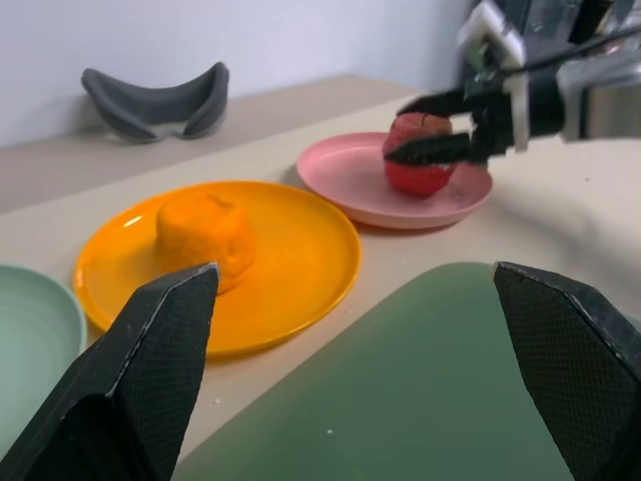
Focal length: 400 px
The distance from the point at [308, 302] to the red-pink apple near [416, 176] is eighteen centimetres.
The camera is separated from the red-pink apple near [416, 176] by thirty-seven centimetres.
In this image, the depth of the point at [332, 223] is roughly thirty-three centimetres.
